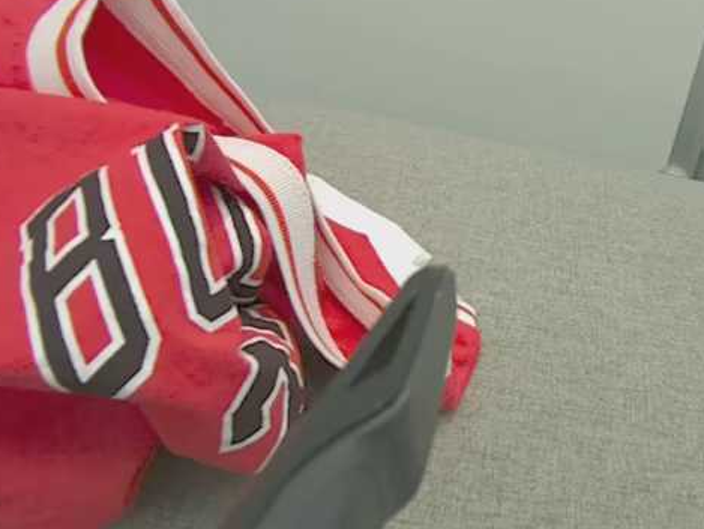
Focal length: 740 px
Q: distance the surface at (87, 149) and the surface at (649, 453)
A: Looks like 0.195 metres.
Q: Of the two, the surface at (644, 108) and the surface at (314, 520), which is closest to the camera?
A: The surface at (314, 520) is closest.
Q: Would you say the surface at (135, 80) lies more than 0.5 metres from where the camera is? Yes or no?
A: No.
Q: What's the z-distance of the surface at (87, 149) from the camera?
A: It's about 0.213 metres away.
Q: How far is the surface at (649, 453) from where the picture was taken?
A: Approximately 0.243 metres.
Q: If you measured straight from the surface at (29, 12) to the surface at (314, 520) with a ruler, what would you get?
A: Best guess: 0.225 metres.
